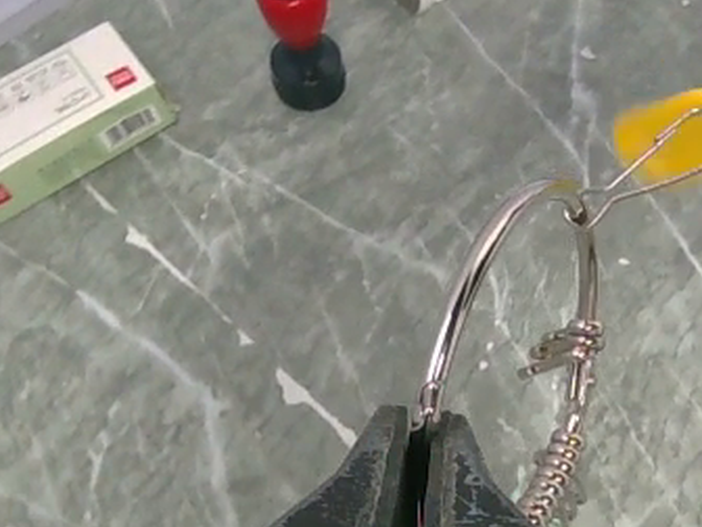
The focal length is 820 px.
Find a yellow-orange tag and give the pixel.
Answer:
(692, 139)

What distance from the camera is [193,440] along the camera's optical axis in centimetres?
38.6

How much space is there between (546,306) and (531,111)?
0.401 feet

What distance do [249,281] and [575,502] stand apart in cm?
19.4

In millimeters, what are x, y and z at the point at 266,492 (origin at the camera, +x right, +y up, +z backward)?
(-38, -103, -370)

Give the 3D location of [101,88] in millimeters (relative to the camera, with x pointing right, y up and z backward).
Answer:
(-126, 88, -445)

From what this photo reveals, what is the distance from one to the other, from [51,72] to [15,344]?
14.2 centimetres

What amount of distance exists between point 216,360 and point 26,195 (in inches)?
5.39

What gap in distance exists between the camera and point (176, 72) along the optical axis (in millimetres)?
498

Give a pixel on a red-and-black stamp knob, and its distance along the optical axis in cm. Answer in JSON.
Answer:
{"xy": [299, 34], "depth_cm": 43.2}

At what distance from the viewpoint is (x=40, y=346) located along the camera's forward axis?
419mm

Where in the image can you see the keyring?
[496,272]

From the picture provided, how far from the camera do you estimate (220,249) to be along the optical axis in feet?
1.429

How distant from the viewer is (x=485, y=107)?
18.33 inches

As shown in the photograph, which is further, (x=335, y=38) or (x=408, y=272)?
(x=335, y=38)

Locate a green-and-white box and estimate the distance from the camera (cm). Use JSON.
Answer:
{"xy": [49, 118], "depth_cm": 44.0}

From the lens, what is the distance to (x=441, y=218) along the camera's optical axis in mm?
432

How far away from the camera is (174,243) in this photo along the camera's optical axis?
44.0 cm

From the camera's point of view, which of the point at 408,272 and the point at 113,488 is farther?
the point at 408,272

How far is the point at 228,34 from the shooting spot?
1.671 feet

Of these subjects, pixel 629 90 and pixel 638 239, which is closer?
pixel 638 239
